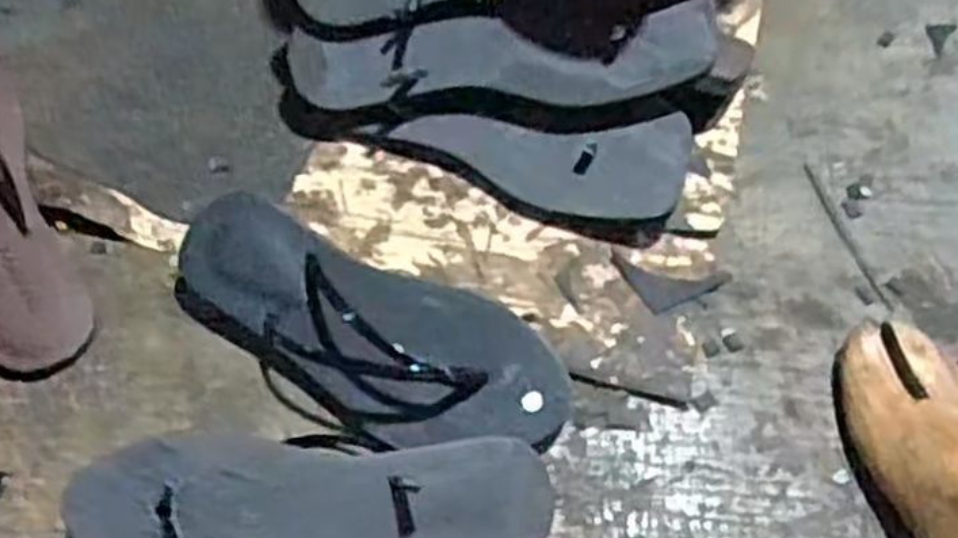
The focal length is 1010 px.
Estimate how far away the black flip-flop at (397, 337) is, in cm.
60.6
